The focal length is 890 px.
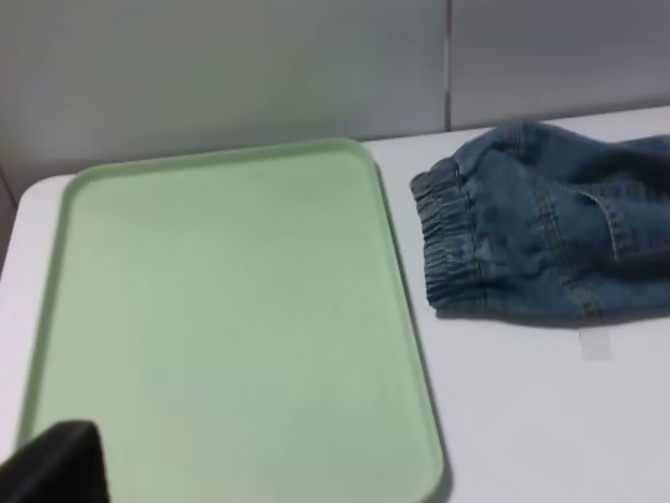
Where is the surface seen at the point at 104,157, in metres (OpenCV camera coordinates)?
(-0.179, -0.073, 0.704)

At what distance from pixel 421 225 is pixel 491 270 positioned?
73mm

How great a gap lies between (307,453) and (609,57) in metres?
0.405

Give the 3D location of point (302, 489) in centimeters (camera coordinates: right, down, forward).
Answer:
(-1.8, 13.1, 49.5)

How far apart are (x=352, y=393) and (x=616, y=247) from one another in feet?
0.637

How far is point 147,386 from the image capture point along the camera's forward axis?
547 millimetres

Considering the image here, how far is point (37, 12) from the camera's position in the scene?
2.003ft

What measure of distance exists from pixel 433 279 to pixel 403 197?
11.9 centimetres

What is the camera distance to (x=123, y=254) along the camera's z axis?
2.090 ft

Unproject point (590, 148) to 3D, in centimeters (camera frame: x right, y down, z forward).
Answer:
(18.2, -7.3, 63.0)

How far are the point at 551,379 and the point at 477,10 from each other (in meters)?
0.281

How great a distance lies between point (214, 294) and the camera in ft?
1.964

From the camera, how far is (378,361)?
0.553m

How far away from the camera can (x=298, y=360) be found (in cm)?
55.6

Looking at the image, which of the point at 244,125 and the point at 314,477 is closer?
the point at 314,477

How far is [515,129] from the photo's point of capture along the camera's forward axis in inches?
25.02

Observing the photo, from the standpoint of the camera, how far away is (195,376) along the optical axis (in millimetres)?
551

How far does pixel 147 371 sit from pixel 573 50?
15.90 inches

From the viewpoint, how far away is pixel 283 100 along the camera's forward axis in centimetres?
68.5
